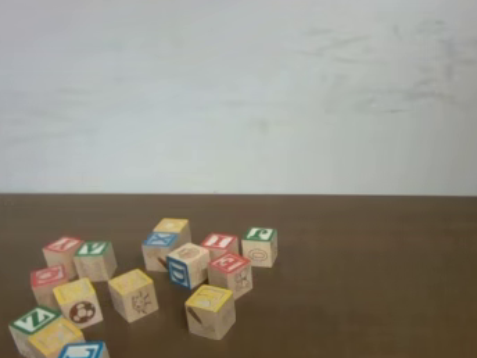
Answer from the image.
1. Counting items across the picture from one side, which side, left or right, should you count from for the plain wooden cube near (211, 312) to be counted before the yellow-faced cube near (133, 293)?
right
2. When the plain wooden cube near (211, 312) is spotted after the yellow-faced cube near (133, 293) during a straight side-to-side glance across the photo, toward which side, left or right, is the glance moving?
right
